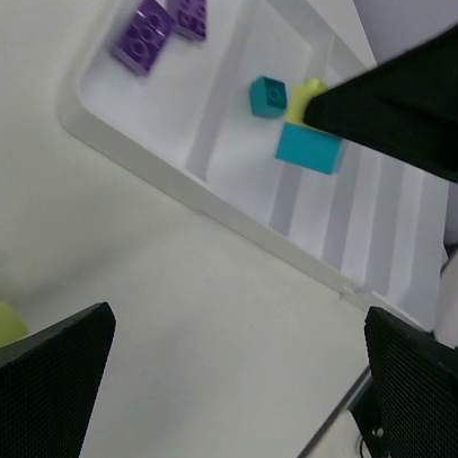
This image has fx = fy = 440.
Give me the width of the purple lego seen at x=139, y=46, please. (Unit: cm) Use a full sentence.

A grasp on the purple lego seen at x=139, y=46 requires a jaw opening of about 2.9cm.

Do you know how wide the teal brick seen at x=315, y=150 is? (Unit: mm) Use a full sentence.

A gripper closing on the teal brick seen at x=315, y=150 needs an opening of about 19mm.

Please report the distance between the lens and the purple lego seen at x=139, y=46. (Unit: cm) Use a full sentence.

Relative to the camera, the purple lego seen at x=139, y=46 sits at a depth of 34.0cm.

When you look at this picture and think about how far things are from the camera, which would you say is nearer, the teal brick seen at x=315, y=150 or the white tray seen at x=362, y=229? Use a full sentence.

The teal brick seen at x=315, y=150 and the white tray seen at x=362, y=229 differ in depth, and the closer of them is the teal brick.

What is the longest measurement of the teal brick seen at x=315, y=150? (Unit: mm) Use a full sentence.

Taking its longest dimension, the teal brick seen at x=315, y=150 measures about 32mm.

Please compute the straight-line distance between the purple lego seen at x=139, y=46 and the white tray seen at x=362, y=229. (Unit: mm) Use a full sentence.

A string stretched from the purple lego seen at x=139, y=46 to the white tray seen at x=362, y=229 would measure 320mm.

